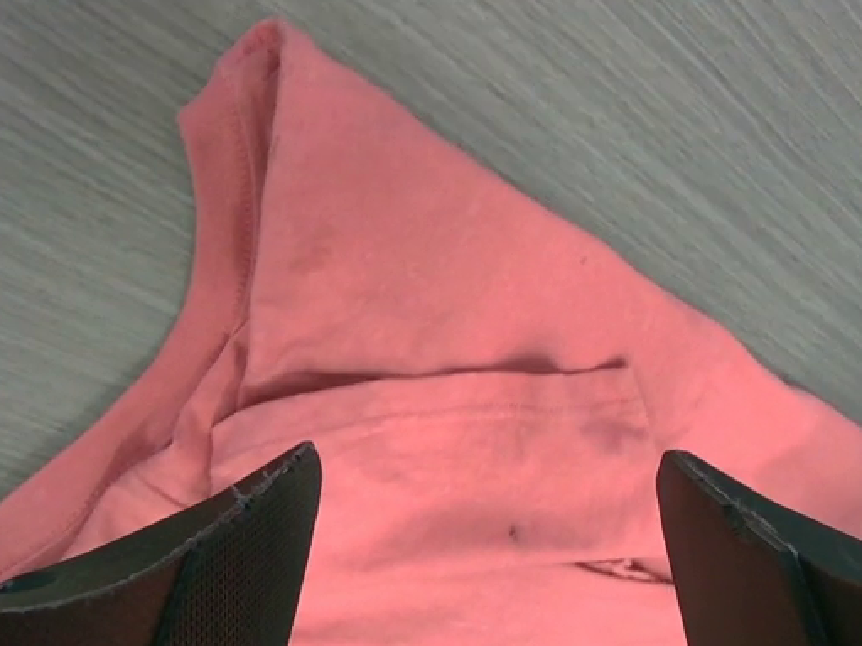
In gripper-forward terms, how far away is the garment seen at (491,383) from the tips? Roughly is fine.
Estimated 9 cm.

